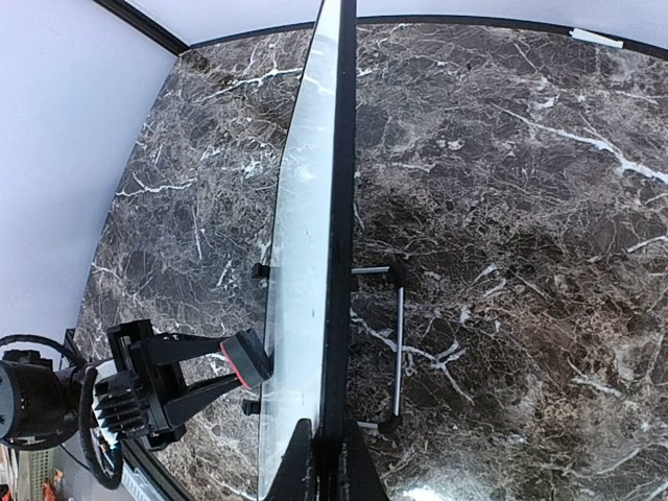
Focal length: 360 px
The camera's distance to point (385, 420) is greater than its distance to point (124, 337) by 6.7 cm.
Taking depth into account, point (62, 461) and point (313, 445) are 99.6 cm apart.
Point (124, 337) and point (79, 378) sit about 5.9 cm from each other.
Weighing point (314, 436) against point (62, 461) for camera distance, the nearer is point (314, 436).
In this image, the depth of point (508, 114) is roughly 30.4 cm.
